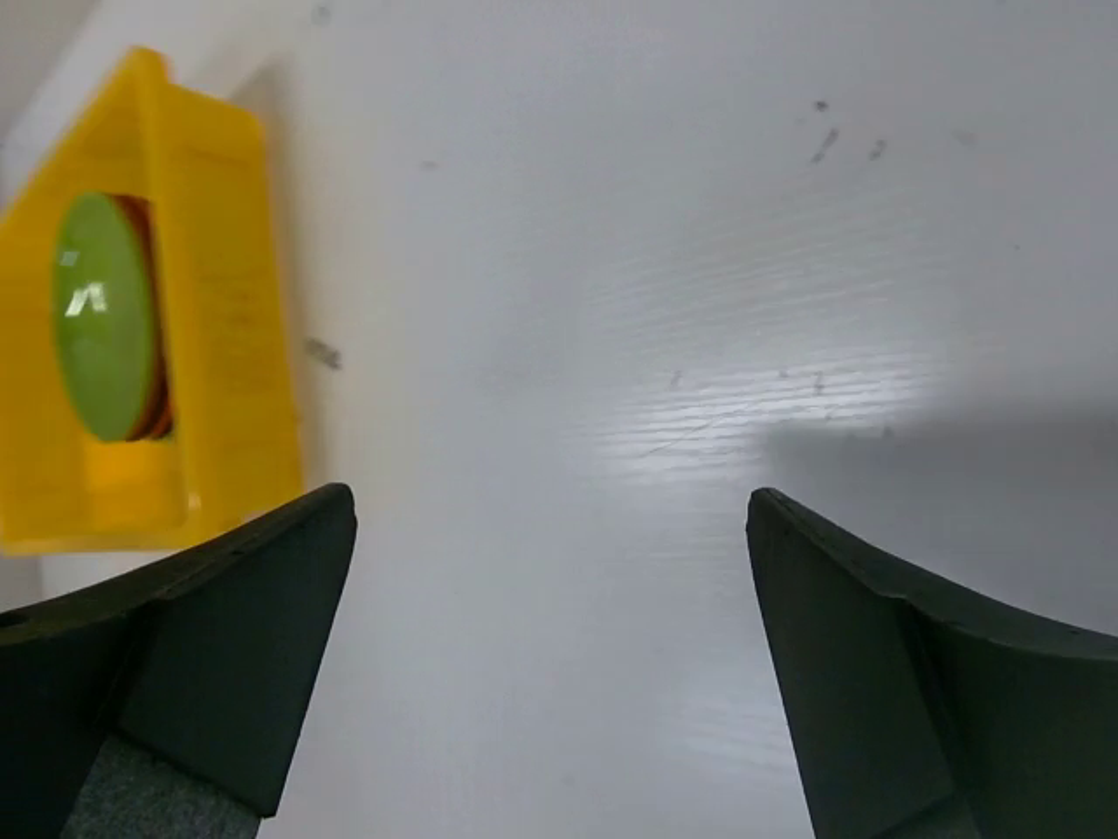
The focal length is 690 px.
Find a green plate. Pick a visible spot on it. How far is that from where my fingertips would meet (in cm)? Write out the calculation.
Where the fingertips would meet: at (547, 502), depth ~ 14.9 cm
Green plate: at (107, 327), depth ~ 39.9 cm
Ahead = object depth - fingertip depth = 39.9 - 14.9 = 25.0 cm
Right of the fingertips ~ -26.9 cm
Down from the fingertips ~ -7.0 cm
Straight-line distance = sqrt(ahead**2 + right**2 + down**2) = sqrt(25.0**2 + (-26.9)**2 + (-7.0)**2) = 37.4 cm
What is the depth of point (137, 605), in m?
0.080
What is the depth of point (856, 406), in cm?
18.9
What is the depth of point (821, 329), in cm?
19.4
